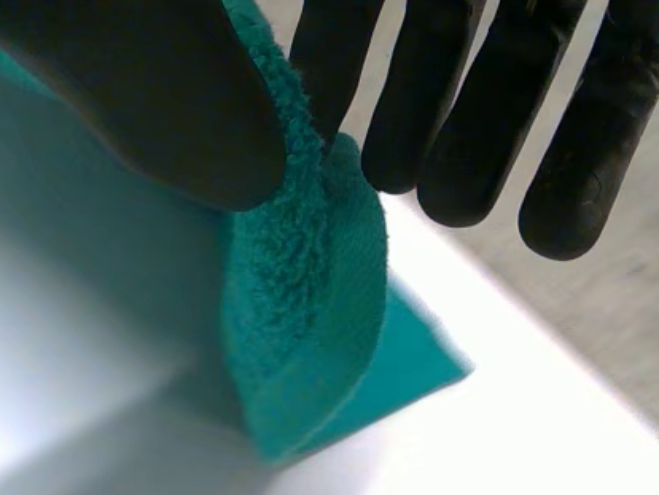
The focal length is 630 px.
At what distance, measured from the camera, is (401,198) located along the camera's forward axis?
64.3 cm

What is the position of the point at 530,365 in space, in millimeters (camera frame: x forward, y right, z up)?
(540, 176, -103)

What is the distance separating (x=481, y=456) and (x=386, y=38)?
45.1cm

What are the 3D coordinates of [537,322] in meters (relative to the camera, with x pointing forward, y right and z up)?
(0.633, 0.213, -0.077)

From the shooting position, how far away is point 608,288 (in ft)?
1.990

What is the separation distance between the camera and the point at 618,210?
590 millimetres

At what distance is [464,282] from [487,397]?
0.568 ft

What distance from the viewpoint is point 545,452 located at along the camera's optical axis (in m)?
0.426

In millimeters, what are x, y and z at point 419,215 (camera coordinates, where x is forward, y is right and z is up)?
(653, 95, 33)

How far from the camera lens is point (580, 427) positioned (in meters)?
0.499

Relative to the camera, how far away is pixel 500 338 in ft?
1.775

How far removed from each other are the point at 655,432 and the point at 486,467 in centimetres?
33.7

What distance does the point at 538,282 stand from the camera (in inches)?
25.02

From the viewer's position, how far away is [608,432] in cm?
52.6

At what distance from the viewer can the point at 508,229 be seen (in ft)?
2.096
